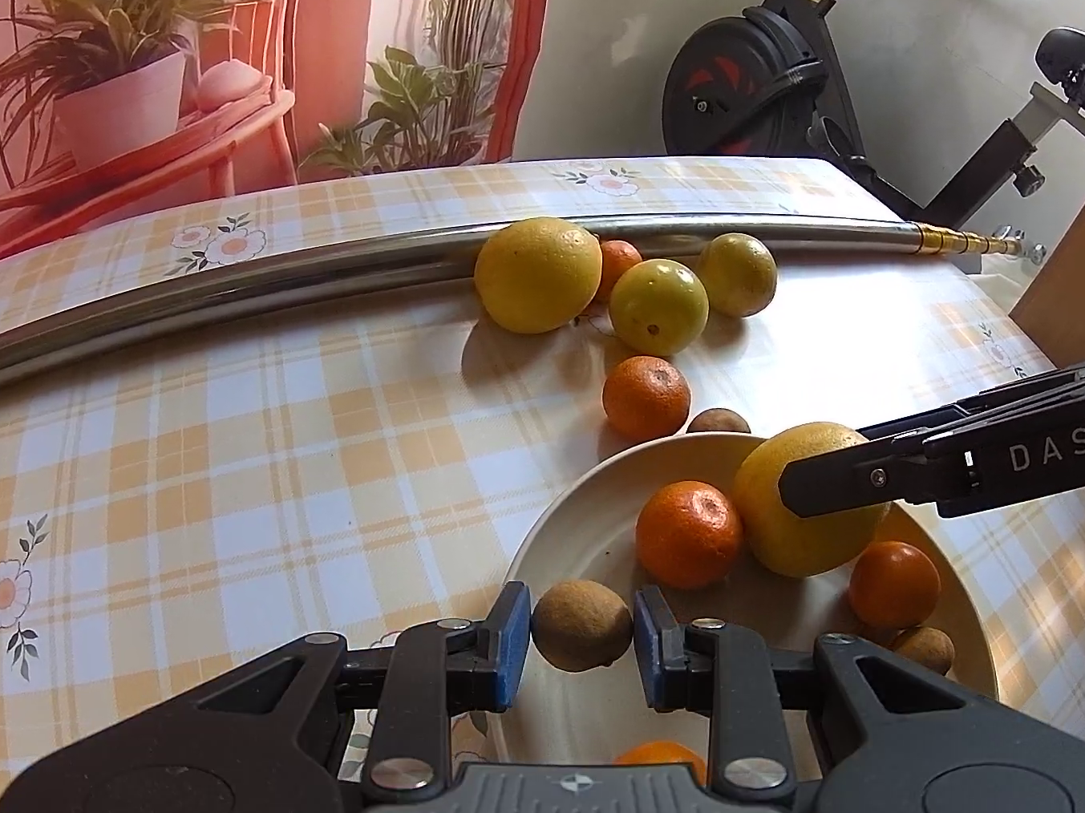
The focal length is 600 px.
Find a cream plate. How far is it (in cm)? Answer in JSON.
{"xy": [564, 717], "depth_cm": 17.6}
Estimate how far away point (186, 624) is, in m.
0.170
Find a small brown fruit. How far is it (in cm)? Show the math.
Pixel: (582, 627)
Opposite edges: (581, 580), (581, 670)
Apparent size = 670 - 580 = 90 px
Physical size ≈ 2.1 cm
Depth = focal length * physical size / apparent size = 600 * 2.1 / 90 = 14.0 cm
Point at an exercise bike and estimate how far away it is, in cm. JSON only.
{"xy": [756, 84], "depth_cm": 101.7}
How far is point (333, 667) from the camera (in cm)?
8.5
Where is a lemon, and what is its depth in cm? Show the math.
Pixel: (538, 273)
Opposite edges: (474, 275), (601, 275)
Apparent size = 601 - 474 = 127 px
Physical size ≈ 5.8 cm
Depth = focal length * physical size / apparent size = 600 * 5.8 / 127 = 27.4 cm
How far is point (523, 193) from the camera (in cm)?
37.9
